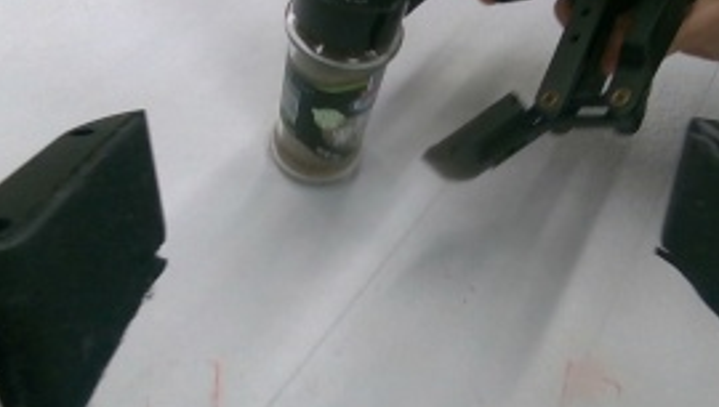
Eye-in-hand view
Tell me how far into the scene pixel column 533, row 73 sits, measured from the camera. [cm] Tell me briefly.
Maybe 32.8 cm.
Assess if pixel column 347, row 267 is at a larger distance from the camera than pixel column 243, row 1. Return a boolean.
False
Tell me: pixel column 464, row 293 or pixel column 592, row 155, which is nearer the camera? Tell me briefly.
Looks like pixel column 464, row 293.
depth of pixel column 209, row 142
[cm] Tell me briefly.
It's roughly 25.8 cm from the lens.
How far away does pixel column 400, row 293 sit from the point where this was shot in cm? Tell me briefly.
That's 23.7 cm.
